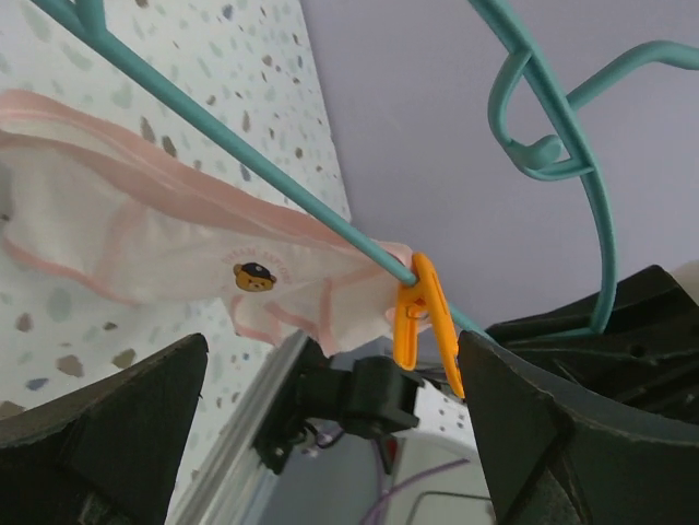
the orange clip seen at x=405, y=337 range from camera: 7.8 inches
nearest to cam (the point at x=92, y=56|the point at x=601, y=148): The point at x=92, y=56
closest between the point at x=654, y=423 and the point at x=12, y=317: The point at x=654, y=423
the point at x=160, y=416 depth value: 4.4 inches
